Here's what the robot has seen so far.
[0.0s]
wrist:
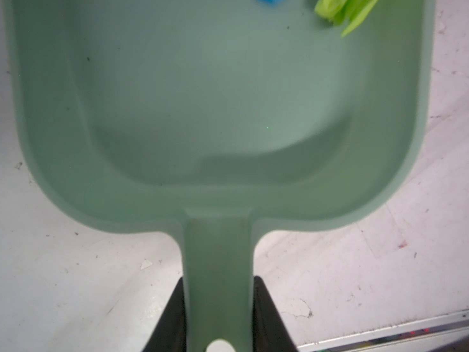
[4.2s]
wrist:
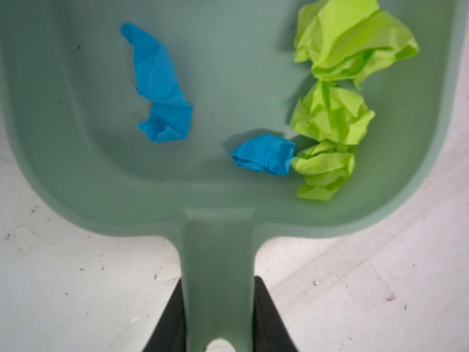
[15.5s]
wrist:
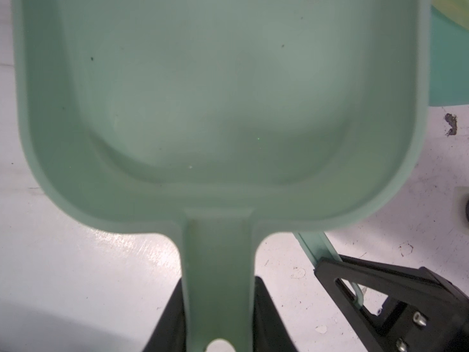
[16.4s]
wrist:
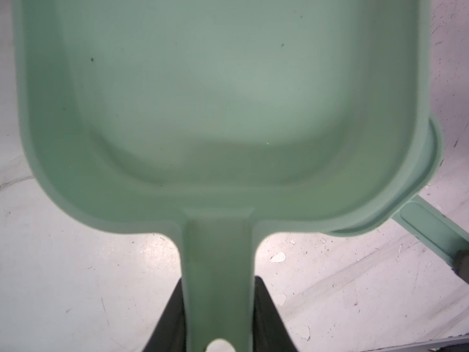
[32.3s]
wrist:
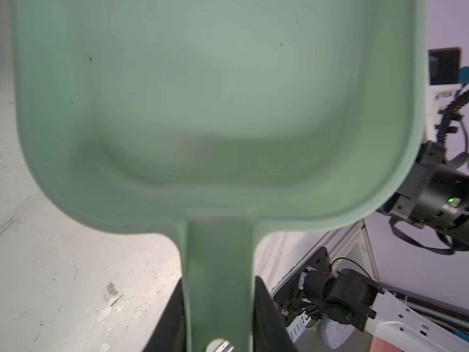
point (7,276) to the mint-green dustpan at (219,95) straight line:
31.9 centimetres.
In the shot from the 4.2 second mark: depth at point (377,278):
12.7 centimetres.
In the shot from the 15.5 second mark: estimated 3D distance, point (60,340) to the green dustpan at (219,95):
27.2 centimetres.
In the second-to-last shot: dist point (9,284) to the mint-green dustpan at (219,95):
23.7 centimetres.
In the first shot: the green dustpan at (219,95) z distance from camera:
9.6 centimetres.
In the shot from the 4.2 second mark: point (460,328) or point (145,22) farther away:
Point (460,328).
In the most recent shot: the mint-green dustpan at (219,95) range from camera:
9.8 centimetres.
